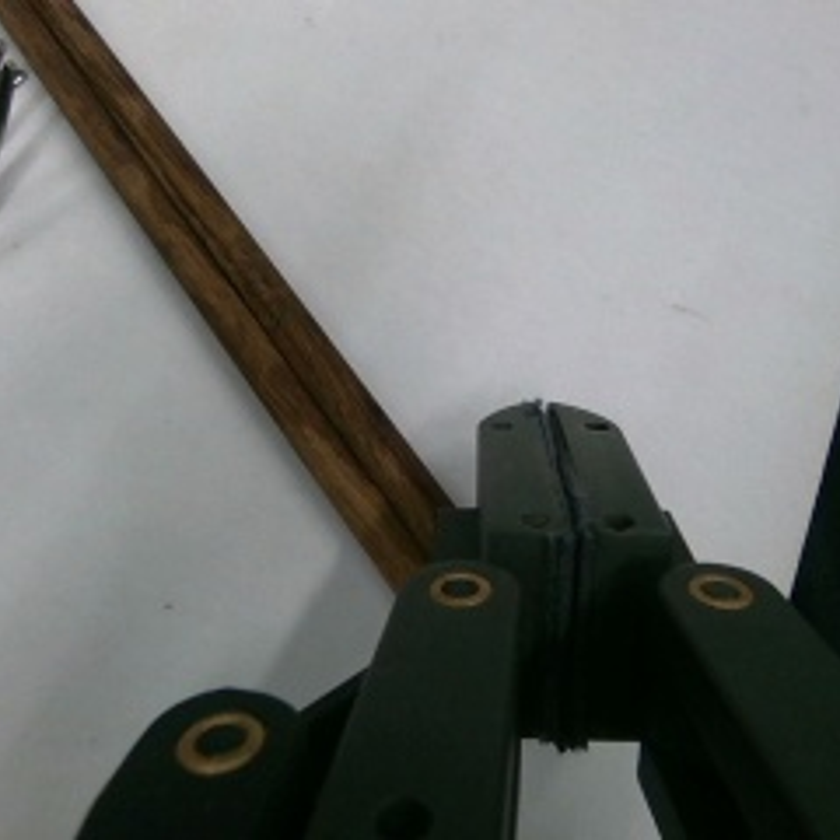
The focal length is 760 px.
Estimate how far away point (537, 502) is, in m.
0.082
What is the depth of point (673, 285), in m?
0.138
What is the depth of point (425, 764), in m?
0.051
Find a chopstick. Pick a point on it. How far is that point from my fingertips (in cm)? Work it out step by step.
Where the fingertips would meet: at (540, 469), depth ≈ 11.4 cm
Chopstick: at (243, 299), depth ≈ 12.3 cm
Ahead = object depth − fingertip depth = 12.3 − 11.4 = 0.9 cm
Right of the fingertips ≈ -4.7 cm
Down from the fingertips ≈ -2.7 cm
Straight-line distance = √(ahead² + right² + down²) = √(0.9² + (-4.7)² + (-2.7)²) = 5.5 cm
